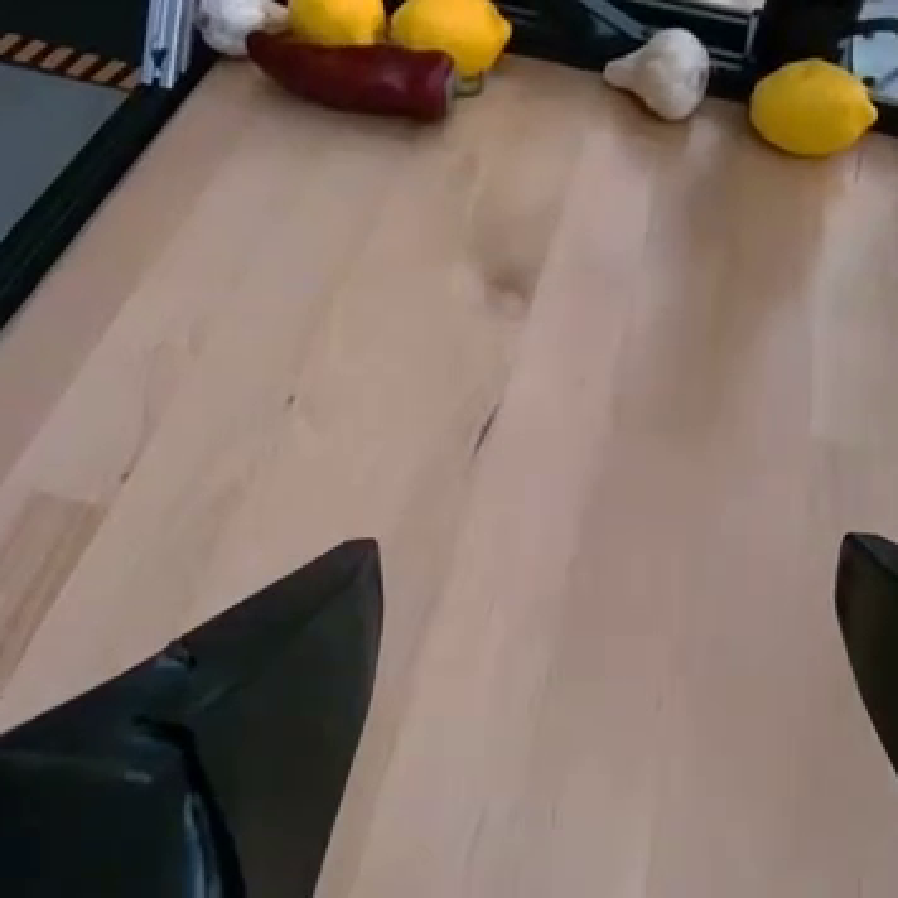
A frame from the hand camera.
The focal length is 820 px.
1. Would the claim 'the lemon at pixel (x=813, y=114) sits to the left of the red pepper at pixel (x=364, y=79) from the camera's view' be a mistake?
yes
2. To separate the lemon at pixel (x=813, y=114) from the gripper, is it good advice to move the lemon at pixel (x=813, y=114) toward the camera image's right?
yes
